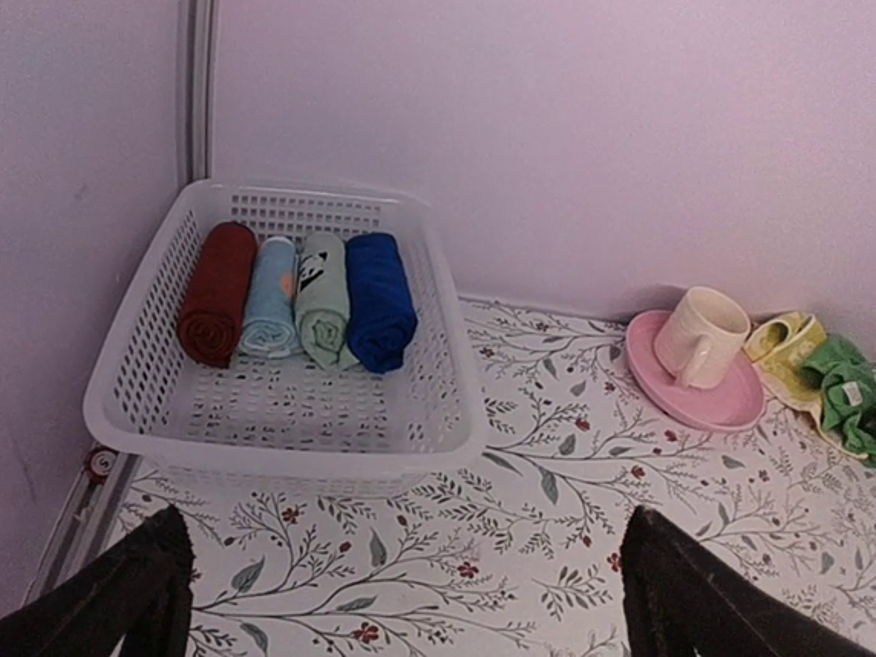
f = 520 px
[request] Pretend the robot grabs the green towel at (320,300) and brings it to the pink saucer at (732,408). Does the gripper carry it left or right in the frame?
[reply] right
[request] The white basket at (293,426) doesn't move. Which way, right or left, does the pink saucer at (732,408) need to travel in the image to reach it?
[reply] left
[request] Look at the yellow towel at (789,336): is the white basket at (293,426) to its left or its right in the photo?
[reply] left
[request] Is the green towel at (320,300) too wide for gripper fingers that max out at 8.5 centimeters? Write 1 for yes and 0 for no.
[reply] 0
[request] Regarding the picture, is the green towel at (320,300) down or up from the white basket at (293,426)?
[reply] up
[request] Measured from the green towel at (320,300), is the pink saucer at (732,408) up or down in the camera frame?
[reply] down
